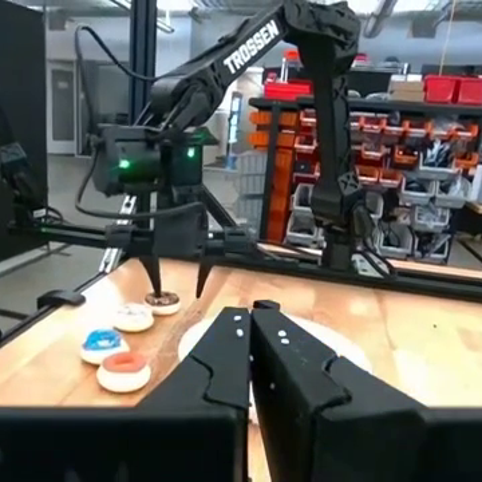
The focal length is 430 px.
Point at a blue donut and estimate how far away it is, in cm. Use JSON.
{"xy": [103, 339], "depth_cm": 46.2}
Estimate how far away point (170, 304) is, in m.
0.59
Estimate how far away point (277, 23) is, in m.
0.54
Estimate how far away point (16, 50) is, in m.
2.69
